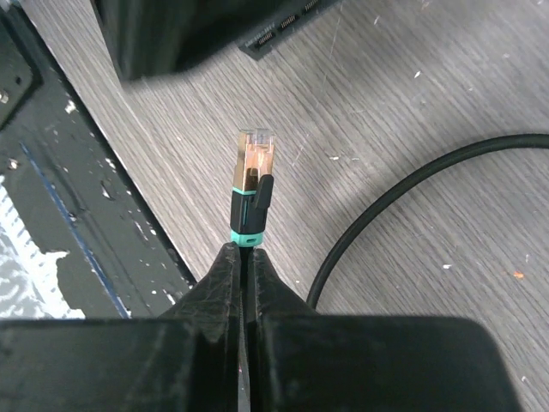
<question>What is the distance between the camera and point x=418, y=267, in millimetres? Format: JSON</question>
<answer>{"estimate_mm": 190}</answer>
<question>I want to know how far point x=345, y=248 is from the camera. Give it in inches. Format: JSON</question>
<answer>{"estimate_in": 7.8}</answer>
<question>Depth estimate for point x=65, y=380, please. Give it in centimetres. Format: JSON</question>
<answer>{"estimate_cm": 3.0}</answer>
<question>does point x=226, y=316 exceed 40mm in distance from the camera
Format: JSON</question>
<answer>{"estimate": true}</answer>
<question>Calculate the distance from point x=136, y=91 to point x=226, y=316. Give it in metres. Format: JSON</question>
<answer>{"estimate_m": 0.208}</answer>
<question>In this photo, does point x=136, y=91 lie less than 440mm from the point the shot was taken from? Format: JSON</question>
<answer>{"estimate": true}</answer>
